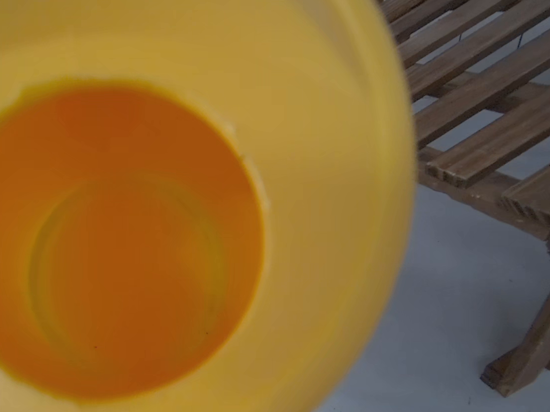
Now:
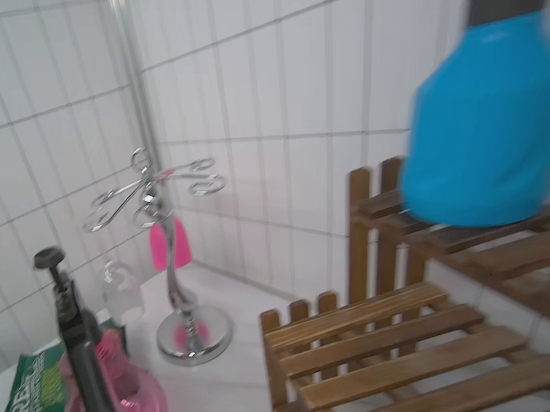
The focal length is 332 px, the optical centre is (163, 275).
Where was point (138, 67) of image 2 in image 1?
out of view
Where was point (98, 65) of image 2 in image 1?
out of view
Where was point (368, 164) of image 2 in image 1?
out of view
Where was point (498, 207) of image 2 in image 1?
out of view
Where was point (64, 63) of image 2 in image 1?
out of view
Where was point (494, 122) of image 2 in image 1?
out of view
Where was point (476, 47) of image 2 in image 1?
out of view
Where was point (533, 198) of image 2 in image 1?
out of view
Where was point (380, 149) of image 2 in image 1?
out of view
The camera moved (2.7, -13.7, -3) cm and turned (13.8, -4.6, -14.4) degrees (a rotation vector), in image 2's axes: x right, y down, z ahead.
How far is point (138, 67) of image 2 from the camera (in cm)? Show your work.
Same point in image 1: out of view, so can't triangulate
Depth by eye ≈ 80.4 cm
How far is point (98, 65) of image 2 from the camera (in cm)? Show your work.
Same point in image 1: out of view, so can't triangulate
Depth by eye ≈ 76.2 cm
